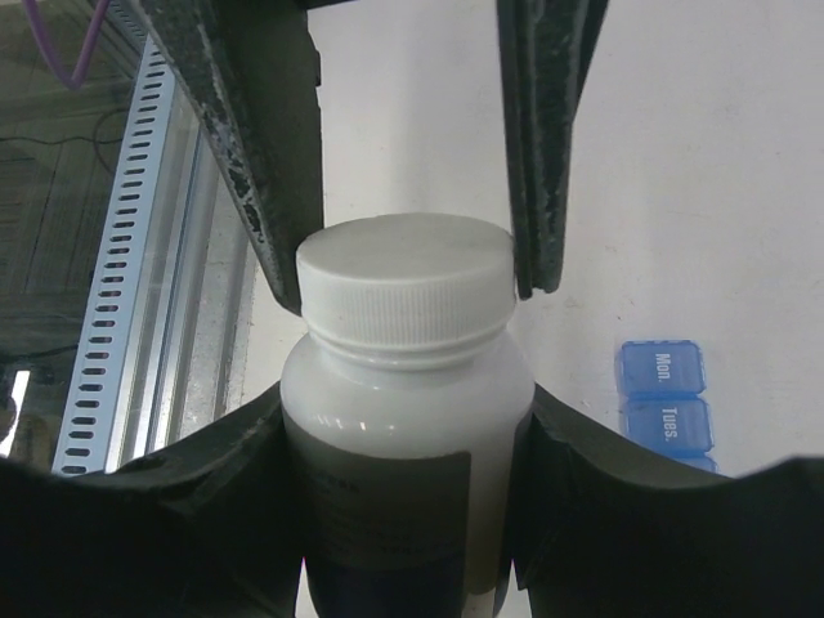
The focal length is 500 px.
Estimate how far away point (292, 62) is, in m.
0.10
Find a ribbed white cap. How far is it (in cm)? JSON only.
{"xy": [402, 294], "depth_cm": 7.3}
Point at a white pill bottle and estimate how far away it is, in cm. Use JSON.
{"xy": [406, 401], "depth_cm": 8.1}
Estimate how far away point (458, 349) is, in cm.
8.0
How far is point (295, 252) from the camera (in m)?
0.09
